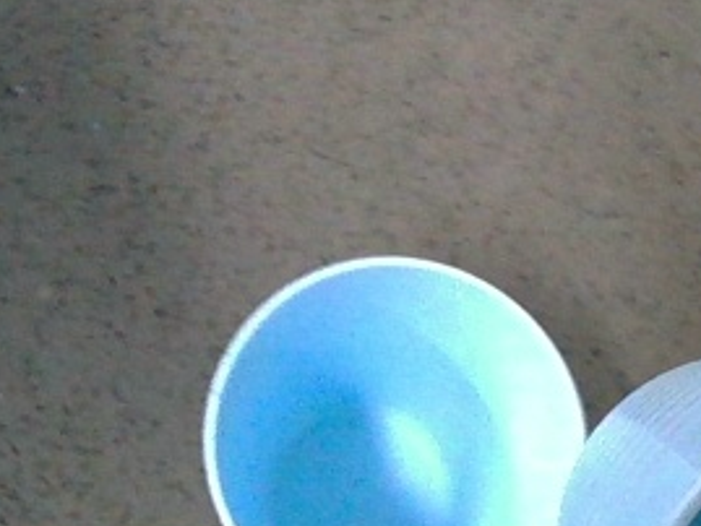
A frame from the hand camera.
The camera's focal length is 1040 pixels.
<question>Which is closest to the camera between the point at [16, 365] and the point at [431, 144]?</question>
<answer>The point at [16, 365]</answer>
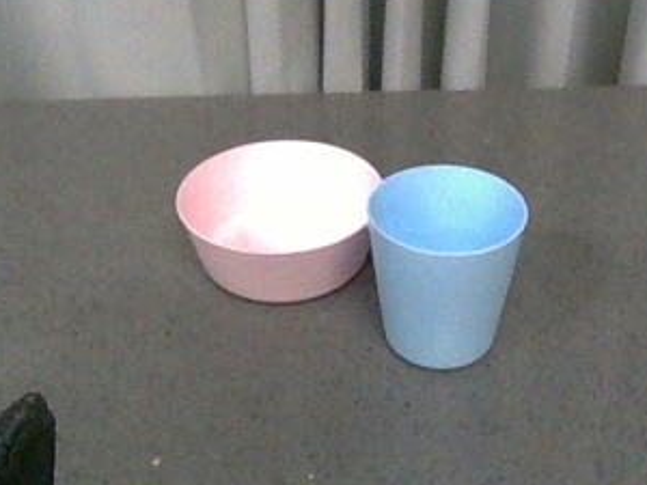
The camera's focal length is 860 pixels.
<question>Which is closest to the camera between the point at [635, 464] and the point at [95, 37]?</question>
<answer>The point at [635, 464]</answer>
